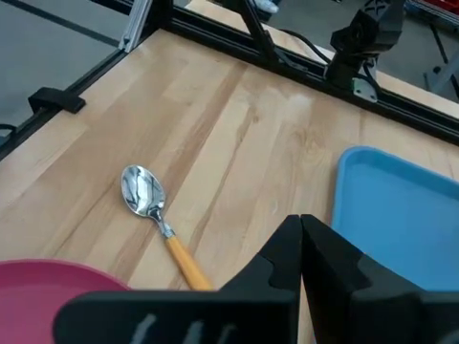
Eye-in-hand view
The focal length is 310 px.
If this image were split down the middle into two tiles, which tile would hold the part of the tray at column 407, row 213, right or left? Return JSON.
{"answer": "right"}
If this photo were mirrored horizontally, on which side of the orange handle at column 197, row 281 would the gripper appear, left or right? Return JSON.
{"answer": "left"}
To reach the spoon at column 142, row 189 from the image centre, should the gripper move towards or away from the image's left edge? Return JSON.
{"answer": "towards"}
